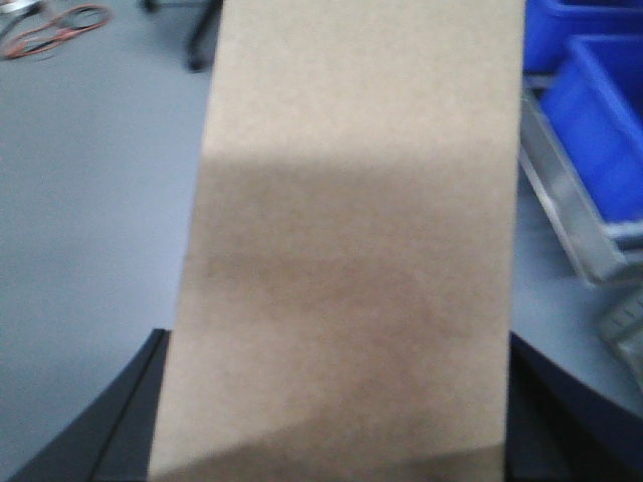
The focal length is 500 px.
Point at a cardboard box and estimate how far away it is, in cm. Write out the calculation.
Position in the image: (352, 252)
Endpoints: (190, 234), (510, 248)
Size in pixels = √((510 − 190)² + (248 − 234)²) = 320 px
True size ≈ 5.5 cm
Depth = focal length × true size / size in pixels = 500 × 5.5 / 320 = 8.6 cm
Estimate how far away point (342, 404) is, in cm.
8.1
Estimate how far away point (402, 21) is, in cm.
9.7
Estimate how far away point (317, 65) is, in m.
0.093
